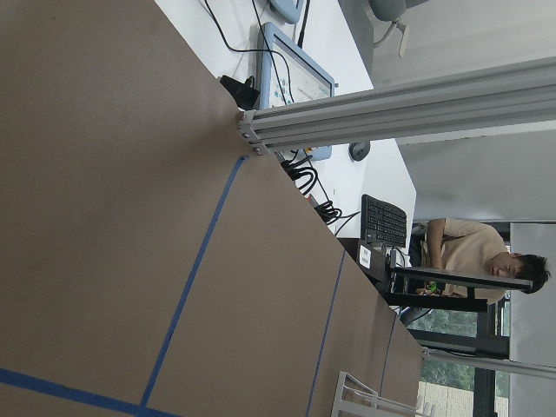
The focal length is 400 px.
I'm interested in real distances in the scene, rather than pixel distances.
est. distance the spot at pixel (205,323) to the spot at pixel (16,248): 25.1 cm
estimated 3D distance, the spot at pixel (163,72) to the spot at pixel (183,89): 3.4 cm
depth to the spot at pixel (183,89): 49.4 cm
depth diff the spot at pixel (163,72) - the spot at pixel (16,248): 13.5 cm
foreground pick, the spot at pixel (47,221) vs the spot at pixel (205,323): the spot at pixel (47,221)
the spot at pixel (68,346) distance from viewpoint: 36.8 cm
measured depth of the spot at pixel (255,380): 60.9 cm
